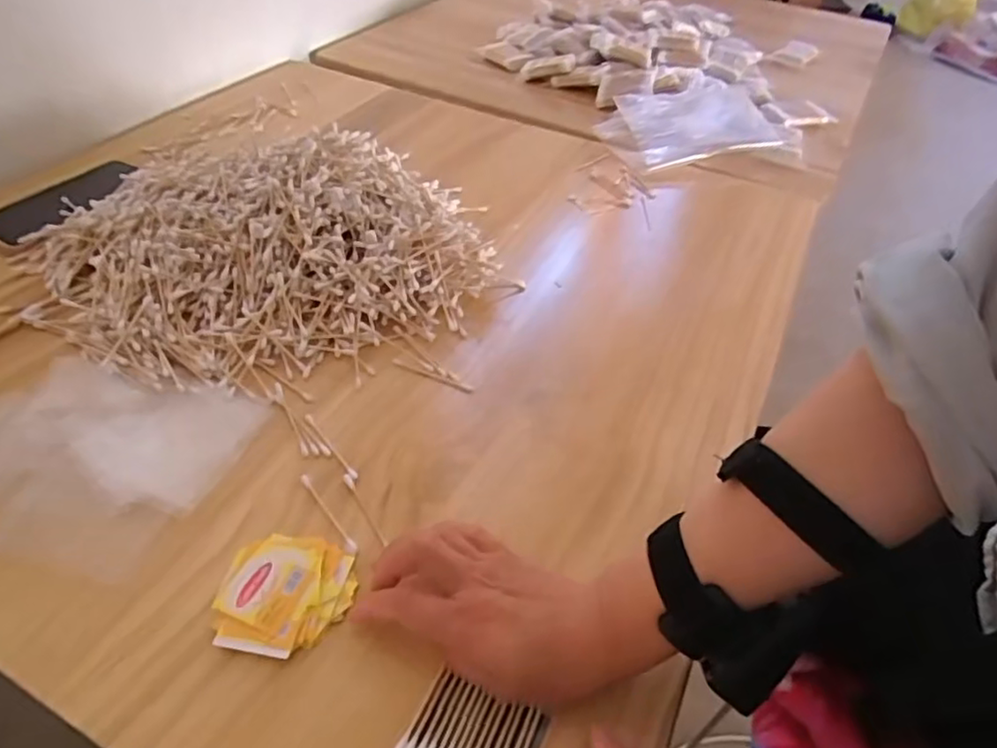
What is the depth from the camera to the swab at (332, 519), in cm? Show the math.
Edges: (301, 475), (356, 554)
Physical span across the line of sight ≈ 6.2 cm
Span in pixels = sqrt((356 - 301)^2 + (554 - 475)^2) = 96 px
Focal length ≈ 630 px
Distance = focal length * physical span / span in pixels = 630 * 6.2 / 96 = 40.7 cm
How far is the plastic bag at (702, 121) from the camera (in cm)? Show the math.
Edges: (600, 139), (758, 109)
Physical span across the line of sight ≈ 21.7 cm
Span in pixels = sqrt((758 - 600)^2 + (139 - 109)^2) = 161 px
Distance = focal length * physical span / span in pixels = 630 * 21.7 / 161 = 84.9 cm
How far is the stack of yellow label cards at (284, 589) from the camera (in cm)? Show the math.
Edges: (215, 596), (354, 596)
Physical span across the line of sight ≈ 8.0 cm
Span in pixels = 354 - 215 = 139 px
Distance = focal length * physical span / span in pixels = 630 * 8.0 / 139 = 36.3 cm
